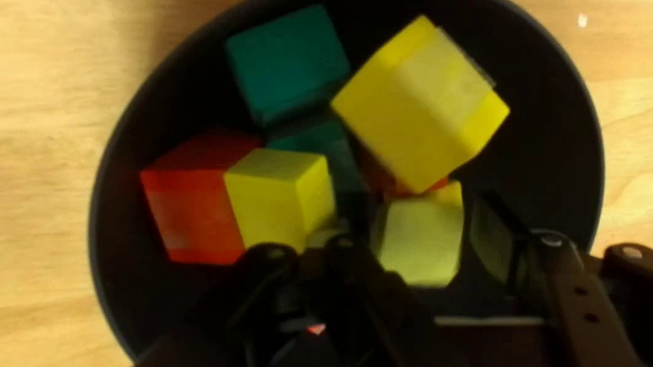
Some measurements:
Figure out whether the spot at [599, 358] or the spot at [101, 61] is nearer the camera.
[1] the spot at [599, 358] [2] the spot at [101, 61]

[1]

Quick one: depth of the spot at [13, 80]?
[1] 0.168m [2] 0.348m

[1]

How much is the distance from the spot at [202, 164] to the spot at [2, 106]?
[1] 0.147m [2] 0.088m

[2]

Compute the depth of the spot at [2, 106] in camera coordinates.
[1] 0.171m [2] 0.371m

[1]

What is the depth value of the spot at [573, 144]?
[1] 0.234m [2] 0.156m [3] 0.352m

[2]

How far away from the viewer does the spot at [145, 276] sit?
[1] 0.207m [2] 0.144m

[2]

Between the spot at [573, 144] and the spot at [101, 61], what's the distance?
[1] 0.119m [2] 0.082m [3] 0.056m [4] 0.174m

[4]

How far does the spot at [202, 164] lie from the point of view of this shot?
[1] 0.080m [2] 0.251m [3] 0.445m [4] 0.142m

[4]

